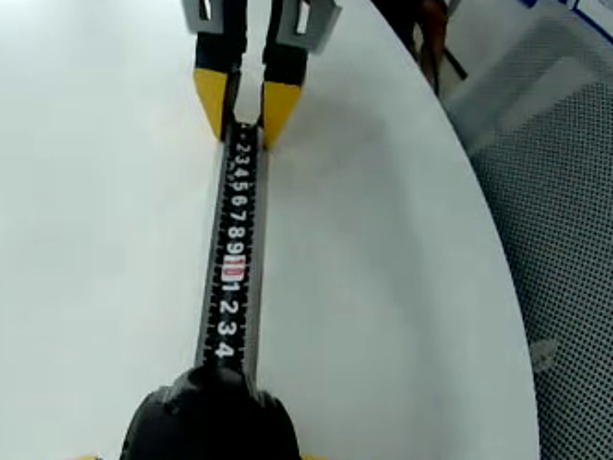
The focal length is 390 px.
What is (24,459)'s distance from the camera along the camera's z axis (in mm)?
111

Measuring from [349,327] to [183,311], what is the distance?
80 millimetres

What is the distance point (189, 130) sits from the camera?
24.7 centimetres

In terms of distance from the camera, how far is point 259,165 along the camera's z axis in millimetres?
225

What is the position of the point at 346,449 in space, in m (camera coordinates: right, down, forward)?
(0.021, 0.093, 0.150)

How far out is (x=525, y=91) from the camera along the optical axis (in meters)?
0.288

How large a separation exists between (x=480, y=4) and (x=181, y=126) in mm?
2275

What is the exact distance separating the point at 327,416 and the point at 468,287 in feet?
0.379

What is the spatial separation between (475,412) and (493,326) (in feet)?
0.176

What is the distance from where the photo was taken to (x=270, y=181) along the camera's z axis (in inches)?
9.10

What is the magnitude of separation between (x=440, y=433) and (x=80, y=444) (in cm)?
16.3

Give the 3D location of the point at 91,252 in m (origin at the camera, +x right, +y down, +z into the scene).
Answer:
(-0.109, 0.010, 0.178)

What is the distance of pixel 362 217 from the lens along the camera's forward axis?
0.756 ft

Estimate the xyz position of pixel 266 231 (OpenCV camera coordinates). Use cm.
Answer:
(-2.1, 0.1, 20.7)

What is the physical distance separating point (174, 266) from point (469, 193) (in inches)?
8.22

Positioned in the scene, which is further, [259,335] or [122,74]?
[122,74]

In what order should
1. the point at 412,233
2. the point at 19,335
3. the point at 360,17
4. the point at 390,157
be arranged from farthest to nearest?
the point at 360,17 > the point at 390,157 > the point at 412,233 > the point at 19,335

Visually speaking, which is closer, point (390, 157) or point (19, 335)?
point (19, 335)

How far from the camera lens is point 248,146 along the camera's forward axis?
229 millimetres

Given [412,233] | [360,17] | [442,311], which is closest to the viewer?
[442,311]

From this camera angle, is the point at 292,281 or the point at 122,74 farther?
the point at 122,74

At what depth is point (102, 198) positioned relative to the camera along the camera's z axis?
200 mm

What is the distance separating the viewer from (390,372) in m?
0.177
